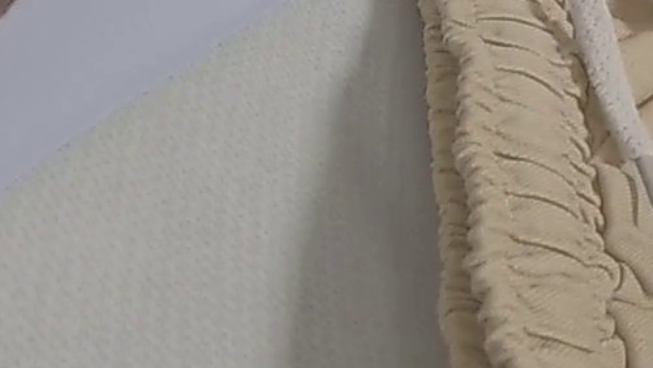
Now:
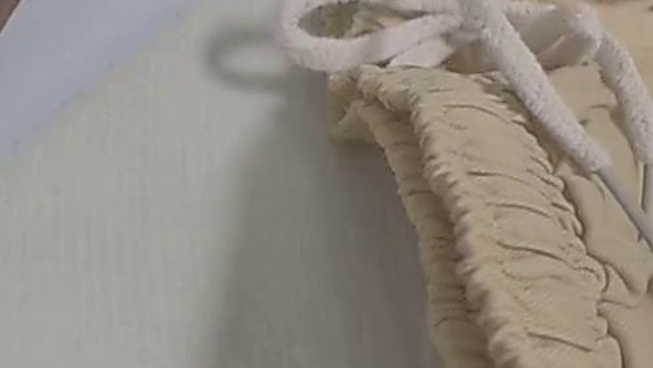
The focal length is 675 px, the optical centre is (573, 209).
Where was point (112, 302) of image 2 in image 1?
out of view
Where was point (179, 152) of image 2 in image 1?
[211, 218]
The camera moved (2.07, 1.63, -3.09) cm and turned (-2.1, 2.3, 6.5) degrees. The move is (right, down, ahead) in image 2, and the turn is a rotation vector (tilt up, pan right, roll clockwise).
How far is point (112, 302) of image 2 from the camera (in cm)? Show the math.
In image 1: out of view, so can't triangulate
Depth by eye ≈ 10.7 cm
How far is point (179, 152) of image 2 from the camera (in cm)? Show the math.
In image 1: (211, 218)
Lens distortion: too large to triangulate
Depth by eye ≈ 12.8 cm
